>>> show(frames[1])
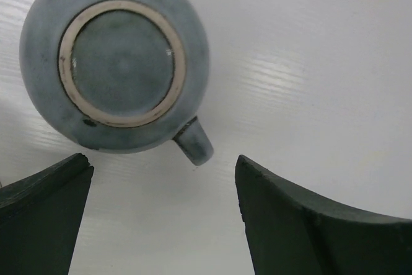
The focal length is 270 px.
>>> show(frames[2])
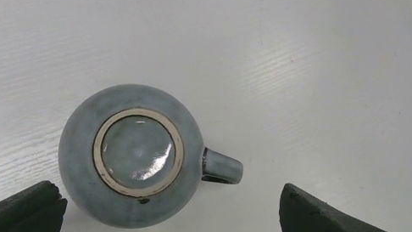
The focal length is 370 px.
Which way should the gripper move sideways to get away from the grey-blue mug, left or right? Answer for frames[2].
right

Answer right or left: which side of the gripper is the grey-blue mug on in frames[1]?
left

